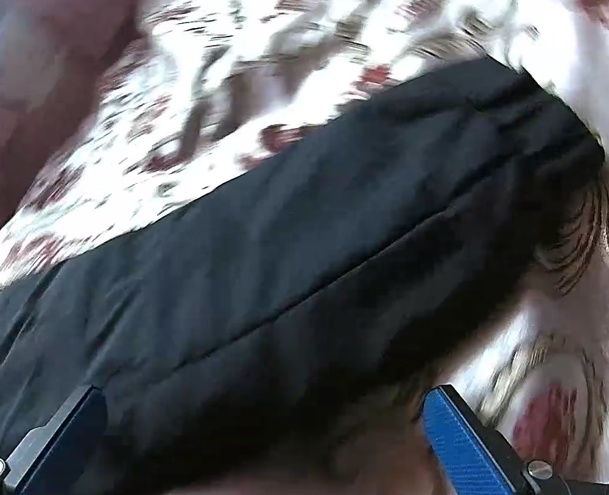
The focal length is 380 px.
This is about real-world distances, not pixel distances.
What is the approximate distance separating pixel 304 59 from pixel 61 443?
12.78 inches

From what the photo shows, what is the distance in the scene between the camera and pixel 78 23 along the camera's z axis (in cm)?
87.8

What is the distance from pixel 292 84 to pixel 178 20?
488 mm

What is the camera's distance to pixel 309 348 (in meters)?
0.108

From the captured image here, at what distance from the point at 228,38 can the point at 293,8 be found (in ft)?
0.280

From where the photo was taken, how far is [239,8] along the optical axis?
0.509m

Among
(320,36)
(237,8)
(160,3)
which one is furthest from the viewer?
(160,3)

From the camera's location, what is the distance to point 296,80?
0.290m

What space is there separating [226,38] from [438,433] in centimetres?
44.8

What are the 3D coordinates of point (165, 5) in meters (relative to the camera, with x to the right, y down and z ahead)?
(-0.347, -0.661, 0.808)

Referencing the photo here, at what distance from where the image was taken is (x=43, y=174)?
0.828 meters

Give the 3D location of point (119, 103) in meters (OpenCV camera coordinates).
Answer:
(-0.385, -0.318, 0.697)

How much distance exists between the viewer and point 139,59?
83.7cm

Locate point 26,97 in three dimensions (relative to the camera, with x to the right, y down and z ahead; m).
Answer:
(-0.862, -0.509, 0.890)

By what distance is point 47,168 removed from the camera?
83.6cm

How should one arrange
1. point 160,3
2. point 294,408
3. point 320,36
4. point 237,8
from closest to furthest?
point 294,408
point 320,36
point 237,8
point 160,3

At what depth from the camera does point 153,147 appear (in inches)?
14.09

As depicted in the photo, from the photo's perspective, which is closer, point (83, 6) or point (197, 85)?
point (197, 85)

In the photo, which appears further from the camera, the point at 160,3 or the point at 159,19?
the point at 160,3

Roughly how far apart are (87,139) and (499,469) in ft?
2.948

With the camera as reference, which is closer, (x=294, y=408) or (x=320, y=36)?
(x=294, y=408)

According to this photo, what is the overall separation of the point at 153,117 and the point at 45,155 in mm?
826

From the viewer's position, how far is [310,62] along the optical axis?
0.971ft
